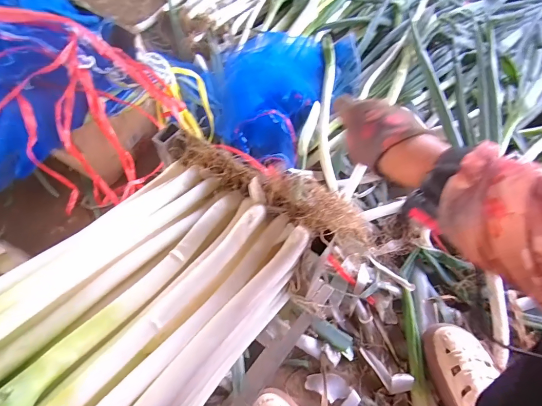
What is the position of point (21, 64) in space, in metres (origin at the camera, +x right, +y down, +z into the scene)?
(-0.457, -0.253, 0.629)

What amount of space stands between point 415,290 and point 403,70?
575mm

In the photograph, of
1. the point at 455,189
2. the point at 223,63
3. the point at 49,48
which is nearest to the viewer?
the point at 455,189

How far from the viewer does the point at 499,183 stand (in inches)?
11.00

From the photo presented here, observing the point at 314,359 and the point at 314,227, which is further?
the point at 314,359

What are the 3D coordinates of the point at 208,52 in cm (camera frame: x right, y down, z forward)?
(-18.5, -44.4, 101.3)

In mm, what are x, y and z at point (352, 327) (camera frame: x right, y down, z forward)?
(163, 248, 686)

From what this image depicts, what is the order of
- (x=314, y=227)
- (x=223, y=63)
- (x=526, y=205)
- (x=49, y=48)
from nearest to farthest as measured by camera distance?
1. (x=526, y=205)
2. (x=314, y=227)
3. (x=49, y=48)
4. (x=223, y=63)

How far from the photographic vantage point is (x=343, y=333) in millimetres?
676

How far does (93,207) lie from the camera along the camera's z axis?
2.844 feet

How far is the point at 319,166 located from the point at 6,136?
64.9 centimetres

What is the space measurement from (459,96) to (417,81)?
113 mm

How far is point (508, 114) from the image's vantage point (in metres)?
0.843

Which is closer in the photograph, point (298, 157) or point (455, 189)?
point (455, 189)

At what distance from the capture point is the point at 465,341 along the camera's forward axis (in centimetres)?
61.9

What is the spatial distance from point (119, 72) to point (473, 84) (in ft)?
2.950

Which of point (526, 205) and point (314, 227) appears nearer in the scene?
point (526, 205)

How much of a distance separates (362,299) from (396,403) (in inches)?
7.46

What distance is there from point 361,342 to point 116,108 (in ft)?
2.198

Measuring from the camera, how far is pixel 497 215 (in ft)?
0.906

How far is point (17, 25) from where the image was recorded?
65.0cm

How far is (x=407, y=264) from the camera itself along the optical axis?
72.3 cm

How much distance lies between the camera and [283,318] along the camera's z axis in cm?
68.8
